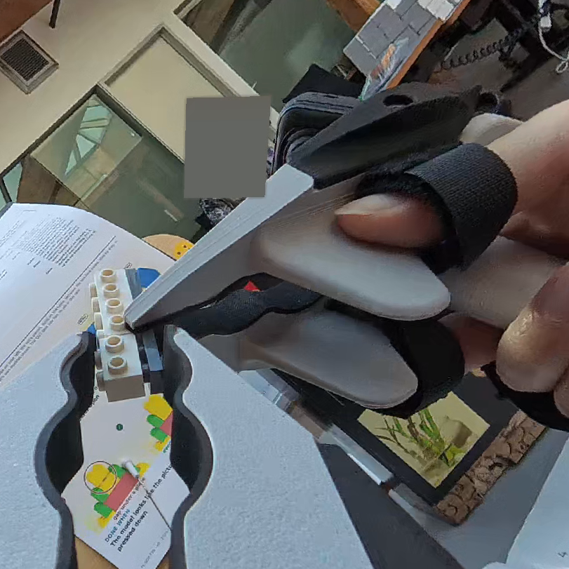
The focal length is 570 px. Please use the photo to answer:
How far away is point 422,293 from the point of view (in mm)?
154

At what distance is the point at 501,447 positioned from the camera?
48.0 centimetres

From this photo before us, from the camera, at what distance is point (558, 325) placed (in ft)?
0.555

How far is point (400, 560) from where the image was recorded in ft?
0.248

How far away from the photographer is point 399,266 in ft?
0.539

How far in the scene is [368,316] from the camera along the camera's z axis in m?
0.190

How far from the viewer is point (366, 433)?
0.449 m

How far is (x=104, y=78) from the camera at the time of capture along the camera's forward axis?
5.112 m

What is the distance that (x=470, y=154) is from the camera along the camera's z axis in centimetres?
16.7
